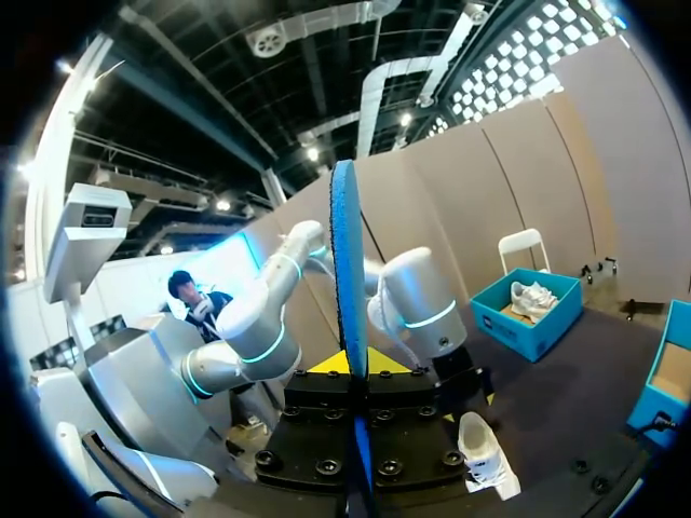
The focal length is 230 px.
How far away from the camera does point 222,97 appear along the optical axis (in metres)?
2.64

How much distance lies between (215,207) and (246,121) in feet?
7.64

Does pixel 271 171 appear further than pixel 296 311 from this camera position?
Yes

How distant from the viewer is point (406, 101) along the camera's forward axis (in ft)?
15.40

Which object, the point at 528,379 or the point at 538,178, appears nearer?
the point at 528,379

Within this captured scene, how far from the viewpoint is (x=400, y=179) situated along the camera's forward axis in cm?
185.5

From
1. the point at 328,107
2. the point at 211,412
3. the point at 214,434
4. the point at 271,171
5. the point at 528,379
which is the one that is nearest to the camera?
the point at 214,434

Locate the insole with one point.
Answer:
(348,271)

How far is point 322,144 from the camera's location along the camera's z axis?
16.805ft

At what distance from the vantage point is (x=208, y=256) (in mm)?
1809

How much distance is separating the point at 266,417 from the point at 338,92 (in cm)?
546.9

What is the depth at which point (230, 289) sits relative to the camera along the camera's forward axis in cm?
188.6

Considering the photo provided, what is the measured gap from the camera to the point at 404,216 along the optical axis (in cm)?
186.5

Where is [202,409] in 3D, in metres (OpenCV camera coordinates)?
(-0.377, 0.343, 0.359)

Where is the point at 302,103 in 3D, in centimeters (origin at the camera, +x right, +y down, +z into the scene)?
(-122.8, -343.6, 380.4)

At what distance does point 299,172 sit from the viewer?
5.25m

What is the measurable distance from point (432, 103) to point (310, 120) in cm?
310.7

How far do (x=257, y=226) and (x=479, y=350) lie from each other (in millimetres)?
2045
